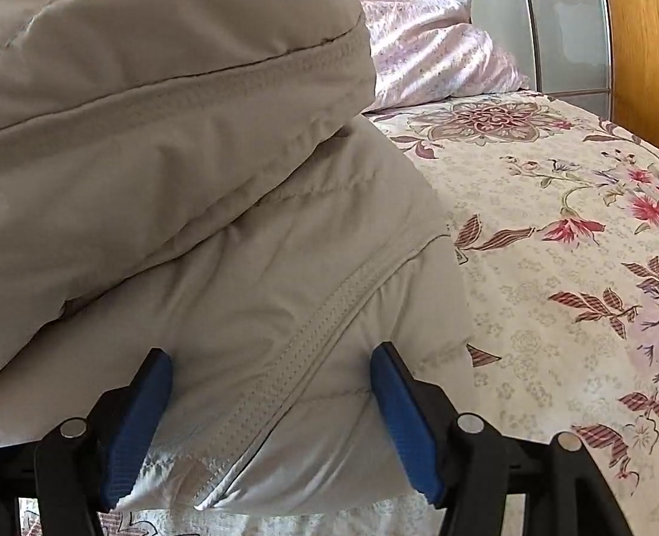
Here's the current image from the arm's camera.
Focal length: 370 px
How far back from the lens is the point at column 367, row 504? Reply in plain English. It's 10 centimetres away.
Which is closer to the camera if you compare the point at column 105, row 455 and the flowered bed at column 571, row 290? Reply in plain English. The closer one is the point at column 105, row 455.
Guess how far the point at column 479, row 237 is from the lens. Reply in plain English. The depth is 21 centimetres.
closer one? the point at column 417, row 418 / the point at column 451, row 122
Reply in plain English. The point at column 417, row 418 is closer to the camera.
Estimate depth: the point at column 576, row 184. Reply in plain English. Roughly 24 centimetres.
How far apart, point to point, are the flowered bed at column 571, row 290 and the point at column 105, row 455? Reply in plain English. Roughly 20 centimetres.
